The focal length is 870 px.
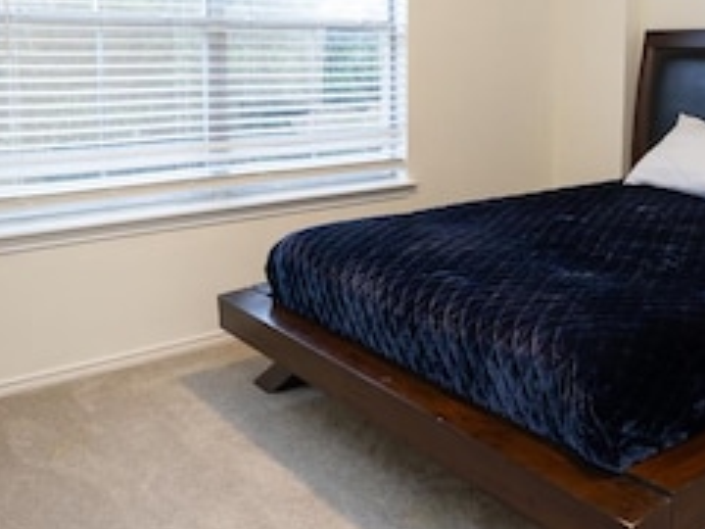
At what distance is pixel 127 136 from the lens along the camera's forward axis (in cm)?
363

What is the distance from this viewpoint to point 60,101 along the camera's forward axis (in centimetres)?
346

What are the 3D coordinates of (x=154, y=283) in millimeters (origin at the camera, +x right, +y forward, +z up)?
(-799, 3748, -68)

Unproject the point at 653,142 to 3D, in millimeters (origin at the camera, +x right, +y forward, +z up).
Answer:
(1534, 4236, 621)

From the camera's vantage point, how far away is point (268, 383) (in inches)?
135

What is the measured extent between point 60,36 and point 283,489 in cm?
191

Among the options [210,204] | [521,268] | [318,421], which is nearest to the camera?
[521,268]

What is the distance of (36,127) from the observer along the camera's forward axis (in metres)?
3.44

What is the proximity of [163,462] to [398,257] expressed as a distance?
3.31 ft

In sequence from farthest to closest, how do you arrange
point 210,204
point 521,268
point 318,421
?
point 210,204 → point 318,421 → point 521,268

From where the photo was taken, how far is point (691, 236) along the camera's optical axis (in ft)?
9.41

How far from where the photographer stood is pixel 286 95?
3978mm

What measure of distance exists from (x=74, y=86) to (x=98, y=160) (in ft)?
0.97

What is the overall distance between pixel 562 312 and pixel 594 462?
0.38m

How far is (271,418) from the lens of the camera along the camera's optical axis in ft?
10.5

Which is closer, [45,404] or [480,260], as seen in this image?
[480,260]

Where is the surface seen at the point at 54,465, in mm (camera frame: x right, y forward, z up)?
(-916, 2919, -622)

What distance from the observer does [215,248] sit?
3.88m

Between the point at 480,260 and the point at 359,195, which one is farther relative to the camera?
the point at 359,195

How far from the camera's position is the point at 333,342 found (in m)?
2.77

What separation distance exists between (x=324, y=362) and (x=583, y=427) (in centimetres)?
100

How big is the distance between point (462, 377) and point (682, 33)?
2.71 meters
